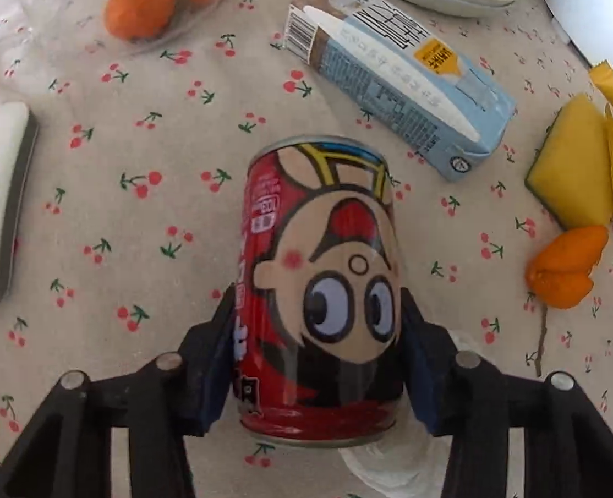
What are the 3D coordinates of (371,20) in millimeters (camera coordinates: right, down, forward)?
(30, -105, 129)

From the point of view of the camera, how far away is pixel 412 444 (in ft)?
0.40

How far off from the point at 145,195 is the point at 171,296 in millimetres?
43

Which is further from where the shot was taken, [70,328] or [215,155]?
[215,155]

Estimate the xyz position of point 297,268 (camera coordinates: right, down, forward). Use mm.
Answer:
(-2, 5, 86)

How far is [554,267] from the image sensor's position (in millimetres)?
137

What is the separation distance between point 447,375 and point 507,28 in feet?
0.97

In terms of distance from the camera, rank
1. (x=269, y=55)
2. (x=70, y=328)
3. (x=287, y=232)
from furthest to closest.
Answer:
(x=269, y=55) → (x=70, y=328) → (x=287, y=232)

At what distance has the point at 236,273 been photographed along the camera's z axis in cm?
12.9

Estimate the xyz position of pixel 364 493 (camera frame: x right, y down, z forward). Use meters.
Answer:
(0.023, 0.106, 0.116)

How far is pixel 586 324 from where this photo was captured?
160mm

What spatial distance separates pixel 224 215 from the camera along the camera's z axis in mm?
133

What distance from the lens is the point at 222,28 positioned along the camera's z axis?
0.15 meters

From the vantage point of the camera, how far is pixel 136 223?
0.12 meters

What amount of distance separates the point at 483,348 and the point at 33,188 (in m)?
0.22

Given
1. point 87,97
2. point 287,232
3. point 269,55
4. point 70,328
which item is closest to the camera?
point 287,232

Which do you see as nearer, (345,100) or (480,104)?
(480,104)

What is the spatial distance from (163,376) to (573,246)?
0.19 m

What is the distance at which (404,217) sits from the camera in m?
0.15

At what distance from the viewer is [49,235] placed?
4.48 inches

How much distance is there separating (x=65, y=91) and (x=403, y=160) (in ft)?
0.59

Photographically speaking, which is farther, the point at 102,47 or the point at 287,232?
the point at 102,47

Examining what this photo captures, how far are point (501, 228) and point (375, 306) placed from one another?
0.379 feet
